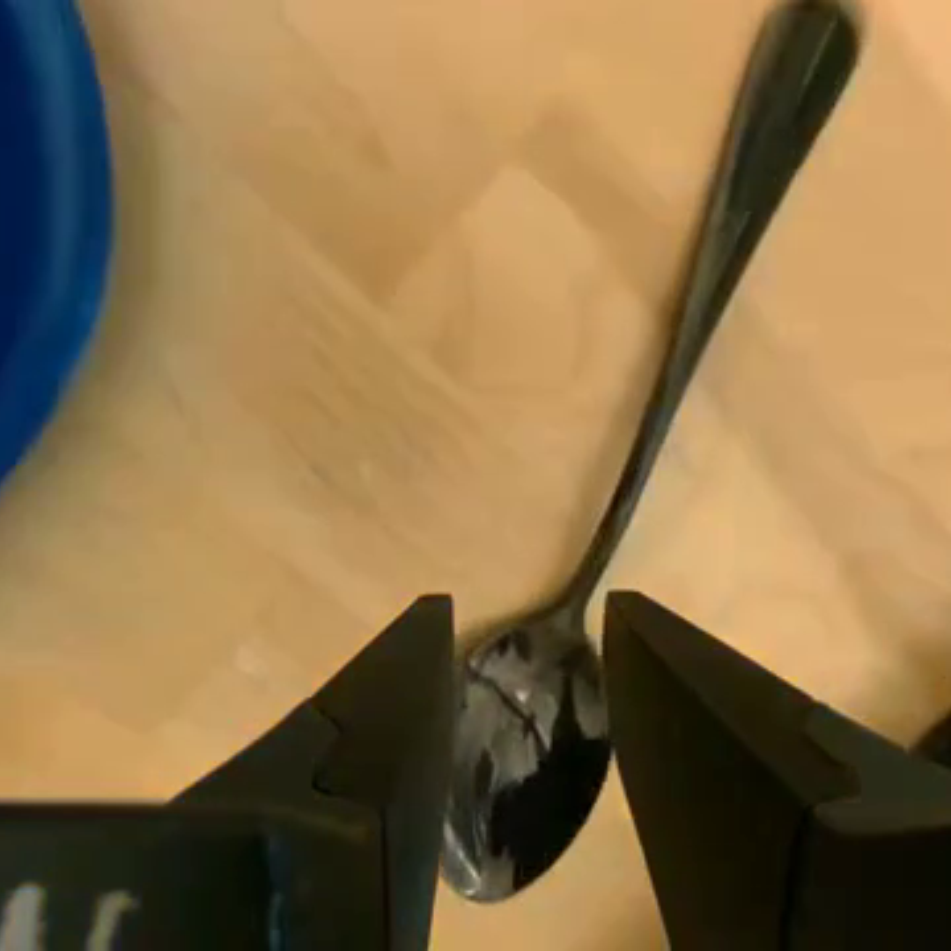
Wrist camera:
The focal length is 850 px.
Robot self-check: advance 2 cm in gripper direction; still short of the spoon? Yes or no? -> yes
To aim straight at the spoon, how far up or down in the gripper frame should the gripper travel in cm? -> 6.5 cm down
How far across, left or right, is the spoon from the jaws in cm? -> 0.8 cm to the right
